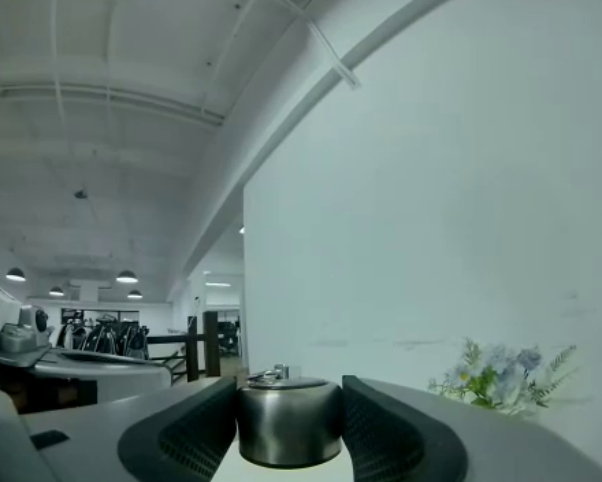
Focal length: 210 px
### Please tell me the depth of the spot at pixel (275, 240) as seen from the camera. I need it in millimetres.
about 1082 millimetres

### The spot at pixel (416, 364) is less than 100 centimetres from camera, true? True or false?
true

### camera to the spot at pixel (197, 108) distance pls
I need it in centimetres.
about 214.2 centimetres

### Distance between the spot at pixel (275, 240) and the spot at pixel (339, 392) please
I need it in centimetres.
about 101.0 centimetres

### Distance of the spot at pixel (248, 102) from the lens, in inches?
about 68.0 inches

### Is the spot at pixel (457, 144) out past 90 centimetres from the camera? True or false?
false

